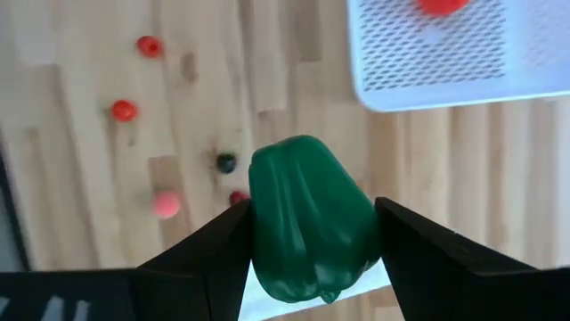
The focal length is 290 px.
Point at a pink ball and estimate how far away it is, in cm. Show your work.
Position in the image: (166, 200)
Edge pixels: (166, 192), (166, 218)
Size in pixels = 218 - 192 = 26 px
True size ≈ 3.0 cm
Distance = focal length · true size / size in pixels = 290 · 3.0 / 26 = 33.5 cm
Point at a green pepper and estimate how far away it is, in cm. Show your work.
Position in the image: (317, 246)
Edge pixels: (312, 137), (318, 295)
Size in pixels = √((318 - 312)² + (295 - 137)²) = 158 px
True size ≈ 5.1 cm
Distance = focal length · true size / size in pixels = 290 · 5.1 / 158 = 9.4 cm
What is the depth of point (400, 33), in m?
0.309
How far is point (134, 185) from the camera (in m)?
0.357
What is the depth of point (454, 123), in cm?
32.3
